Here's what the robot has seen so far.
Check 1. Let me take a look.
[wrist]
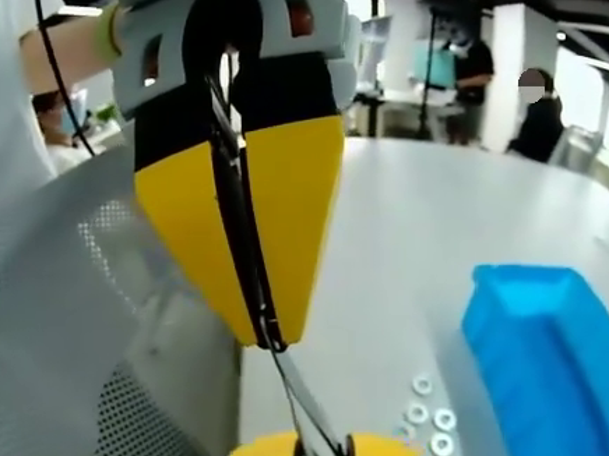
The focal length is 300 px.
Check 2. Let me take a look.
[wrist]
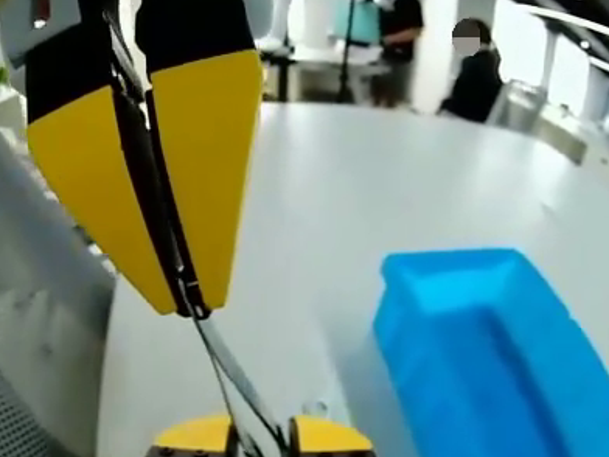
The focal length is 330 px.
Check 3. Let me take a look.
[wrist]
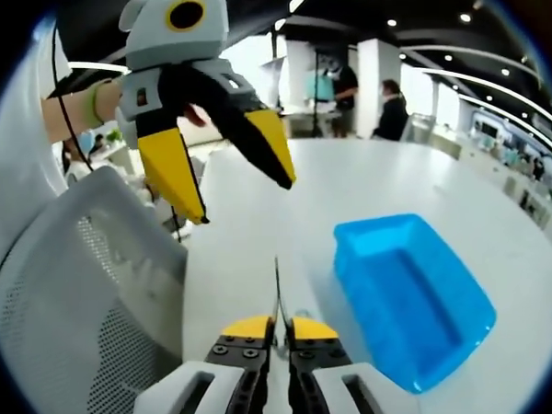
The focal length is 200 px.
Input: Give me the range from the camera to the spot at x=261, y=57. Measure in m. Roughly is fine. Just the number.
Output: 3.05
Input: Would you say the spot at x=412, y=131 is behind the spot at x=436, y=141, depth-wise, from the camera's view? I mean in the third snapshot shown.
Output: no
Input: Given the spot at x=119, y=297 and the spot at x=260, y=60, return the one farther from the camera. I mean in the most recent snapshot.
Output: spot at x=260, y=60
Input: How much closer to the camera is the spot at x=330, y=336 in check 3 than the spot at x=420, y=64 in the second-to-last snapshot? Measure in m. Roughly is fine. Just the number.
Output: 3.53
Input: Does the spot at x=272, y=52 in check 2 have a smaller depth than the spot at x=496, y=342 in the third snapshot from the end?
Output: no
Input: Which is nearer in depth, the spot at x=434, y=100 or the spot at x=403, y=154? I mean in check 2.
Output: spot at x=403, y=154
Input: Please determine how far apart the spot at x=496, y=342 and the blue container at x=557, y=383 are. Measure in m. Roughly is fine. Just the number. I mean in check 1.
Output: 0.08
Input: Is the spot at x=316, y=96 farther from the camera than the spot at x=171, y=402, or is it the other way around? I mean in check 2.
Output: spot at x=316, y=96
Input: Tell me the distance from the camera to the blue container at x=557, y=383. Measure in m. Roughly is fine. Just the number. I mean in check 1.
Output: 0.14
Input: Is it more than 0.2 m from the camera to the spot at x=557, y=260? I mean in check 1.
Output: yes
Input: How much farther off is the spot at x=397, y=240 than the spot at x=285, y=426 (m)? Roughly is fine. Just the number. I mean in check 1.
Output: 0.17
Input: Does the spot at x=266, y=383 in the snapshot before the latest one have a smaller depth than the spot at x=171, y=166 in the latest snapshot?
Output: no
